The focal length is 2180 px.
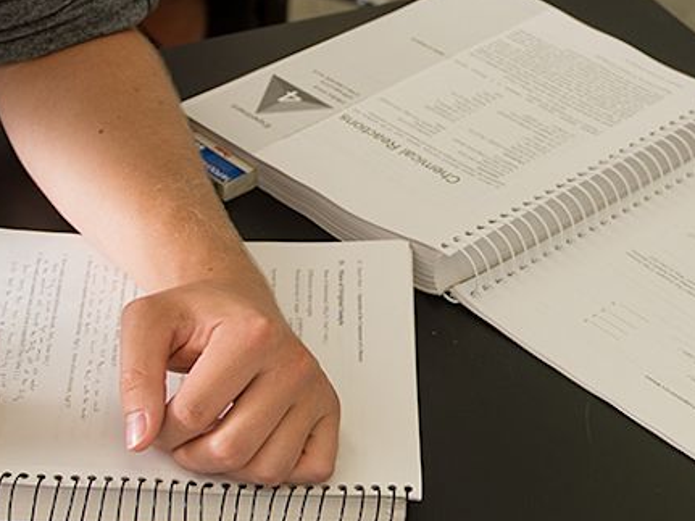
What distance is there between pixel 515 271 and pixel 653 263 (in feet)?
0.26

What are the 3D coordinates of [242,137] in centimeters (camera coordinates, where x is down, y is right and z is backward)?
(-7, -6, -128)

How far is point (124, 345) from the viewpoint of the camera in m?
1.04

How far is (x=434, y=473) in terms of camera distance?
1056 millimetres

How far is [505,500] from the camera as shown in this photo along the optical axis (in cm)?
104

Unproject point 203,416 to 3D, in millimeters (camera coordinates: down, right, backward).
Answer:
(72, -66, -1018)

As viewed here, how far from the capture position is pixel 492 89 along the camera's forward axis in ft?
4.37

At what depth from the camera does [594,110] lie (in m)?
1.31

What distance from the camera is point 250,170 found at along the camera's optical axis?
125 cm

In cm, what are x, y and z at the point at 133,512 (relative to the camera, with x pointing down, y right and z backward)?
(12, -10, -102)

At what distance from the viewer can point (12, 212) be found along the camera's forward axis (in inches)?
48.0

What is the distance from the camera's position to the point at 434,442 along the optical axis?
107 cm

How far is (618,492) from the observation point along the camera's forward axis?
105 cm
